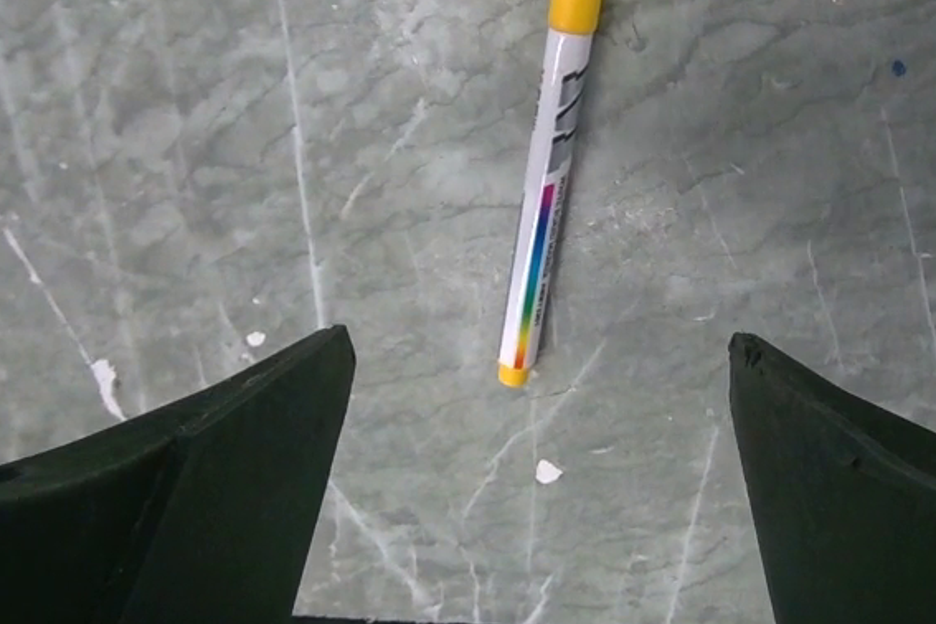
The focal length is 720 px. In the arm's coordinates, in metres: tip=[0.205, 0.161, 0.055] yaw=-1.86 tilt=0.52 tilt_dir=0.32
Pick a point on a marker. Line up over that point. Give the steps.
Marker: pixel (553, 177)
Spot straight below the gripper: (597, 253)
Gap right in the image: about -0.009 m
Gap up in the image: about 0.022 m
Image right, in the arm's axes = (cos(yaw), sin(yaw)) = (cos(-1.86), sin(-1.86)) = (-0.285, -0.958)
Image up, in the arm's axes = (-sin(yaw), cos(yaw)) = (0.958, -0.285)
Move = gap right * image right + gap up * image up = -0.009 * (-0.285, -0.958) + 0.022 * (0.958, -0.285) = (0.024, 0.002) m
Goal = tip + move = (0.205, 0.161) + (0.024, 0.002) = (0.229, 0.163) m
Length of the move = sqrt(0.024^2 + 0.002^2) = 0.024 m
Lined up to begin with (within 0.02 m)? 0.024 >= 0.02, so no
